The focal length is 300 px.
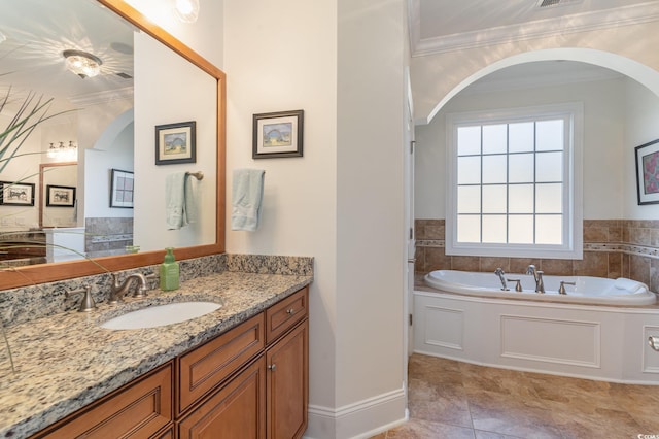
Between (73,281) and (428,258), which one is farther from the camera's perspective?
(428,258)

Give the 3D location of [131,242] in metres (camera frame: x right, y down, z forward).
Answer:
(-0.87, 0.10, 1.30)

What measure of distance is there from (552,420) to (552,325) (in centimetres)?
78

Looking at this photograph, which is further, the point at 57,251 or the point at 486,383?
the point at 486,383

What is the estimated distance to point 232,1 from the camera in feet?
5.86

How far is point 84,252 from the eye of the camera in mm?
1127

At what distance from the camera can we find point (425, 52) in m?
2.67

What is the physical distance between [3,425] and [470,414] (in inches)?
86.1

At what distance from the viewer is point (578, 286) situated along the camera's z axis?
9.97 ft

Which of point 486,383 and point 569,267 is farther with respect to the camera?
point 569,267

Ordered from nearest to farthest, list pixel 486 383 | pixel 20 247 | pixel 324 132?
pixel 20 247, pixel 324 132, pixel 486 383

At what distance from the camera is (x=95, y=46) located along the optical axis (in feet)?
3.80

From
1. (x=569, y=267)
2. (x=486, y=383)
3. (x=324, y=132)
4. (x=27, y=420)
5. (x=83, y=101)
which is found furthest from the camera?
(x=569, y=267)

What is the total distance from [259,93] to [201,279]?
1.10 metres

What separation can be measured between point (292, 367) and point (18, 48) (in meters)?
1.57

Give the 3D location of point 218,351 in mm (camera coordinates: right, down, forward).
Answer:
(-344, 412, 918)

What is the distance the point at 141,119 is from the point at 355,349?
161 cm

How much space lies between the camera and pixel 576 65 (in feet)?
9.91

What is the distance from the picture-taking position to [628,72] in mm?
2422

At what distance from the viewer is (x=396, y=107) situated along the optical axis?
5.79 ft

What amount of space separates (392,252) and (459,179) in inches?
90.0

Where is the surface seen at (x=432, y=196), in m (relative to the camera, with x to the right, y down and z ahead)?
(1.25, -0.28, 3.58)

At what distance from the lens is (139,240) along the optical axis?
1.34 metres
